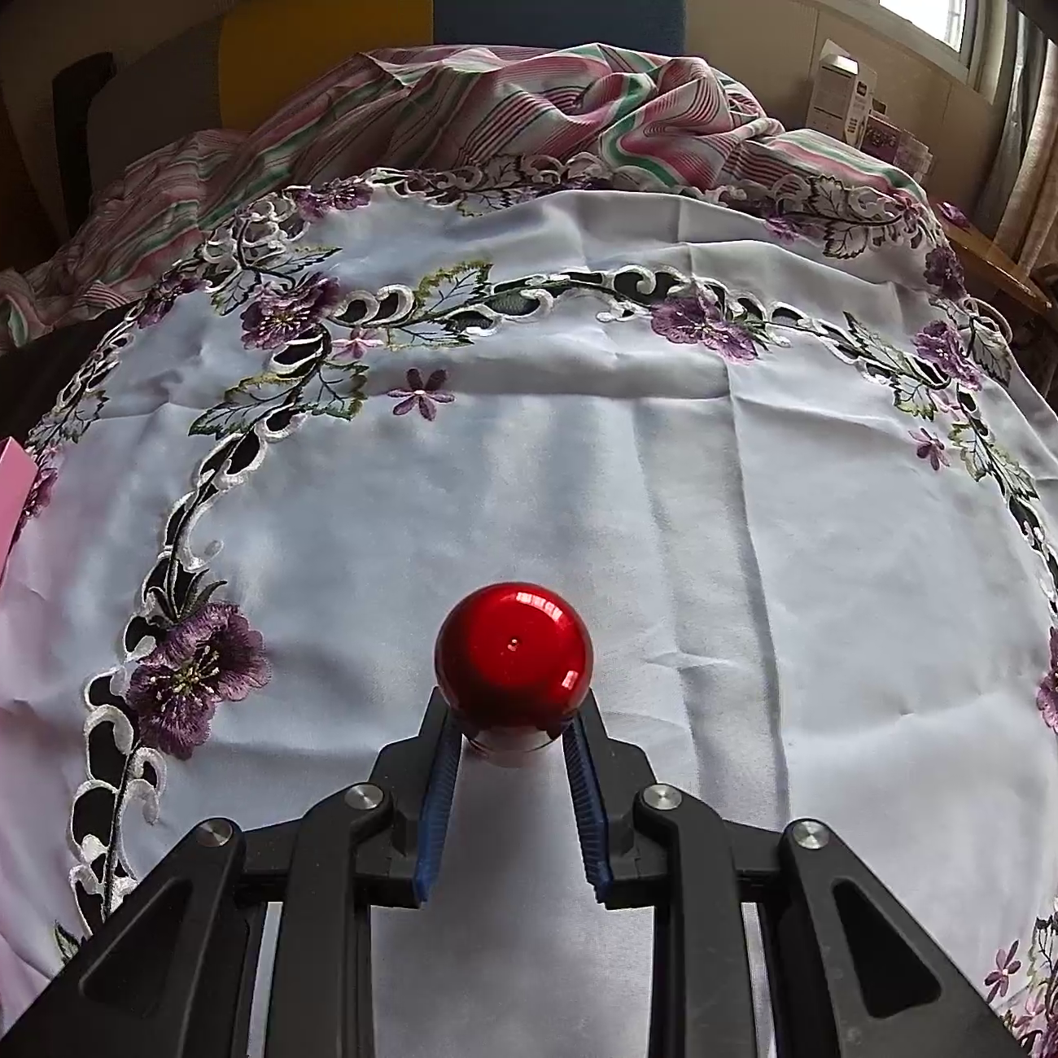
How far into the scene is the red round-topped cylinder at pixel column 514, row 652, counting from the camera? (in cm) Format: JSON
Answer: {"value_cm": 9.2}
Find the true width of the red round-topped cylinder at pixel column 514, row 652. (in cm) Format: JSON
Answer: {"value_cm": 3.0}
